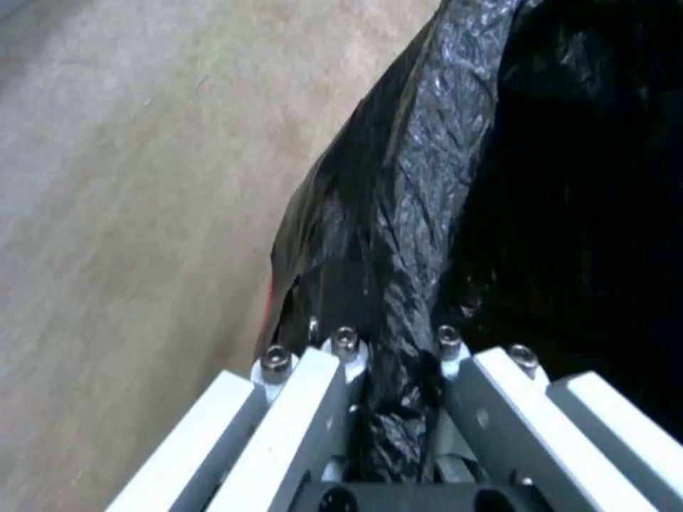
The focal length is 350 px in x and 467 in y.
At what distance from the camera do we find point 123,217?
0.385 meters

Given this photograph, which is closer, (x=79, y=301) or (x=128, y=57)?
(x=79, y=301)

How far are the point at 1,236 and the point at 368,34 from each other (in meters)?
0.590

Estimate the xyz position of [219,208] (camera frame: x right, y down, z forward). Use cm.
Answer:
(-15.5, -4.4, 43.8)

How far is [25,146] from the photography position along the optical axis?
0.359 m

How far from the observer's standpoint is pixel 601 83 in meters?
0.178

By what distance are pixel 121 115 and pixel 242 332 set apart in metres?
0.244

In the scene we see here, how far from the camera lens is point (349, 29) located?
25.43 inches

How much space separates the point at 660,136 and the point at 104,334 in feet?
1.474

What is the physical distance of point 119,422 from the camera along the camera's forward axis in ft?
1.099

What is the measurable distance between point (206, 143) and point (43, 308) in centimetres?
22.2

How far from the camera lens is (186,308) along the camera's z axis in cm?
38.9

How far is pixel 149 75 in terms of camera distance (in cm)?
44.3

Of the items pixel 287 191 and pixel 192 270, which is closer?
pixel 192 270

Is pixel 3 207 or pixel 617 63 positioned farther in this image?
pixel 3 207

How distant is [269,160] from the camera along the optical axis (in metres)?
0.490

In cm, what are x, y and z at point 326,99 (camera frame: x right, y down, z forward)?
(-2.7, -19.3, 57.2)
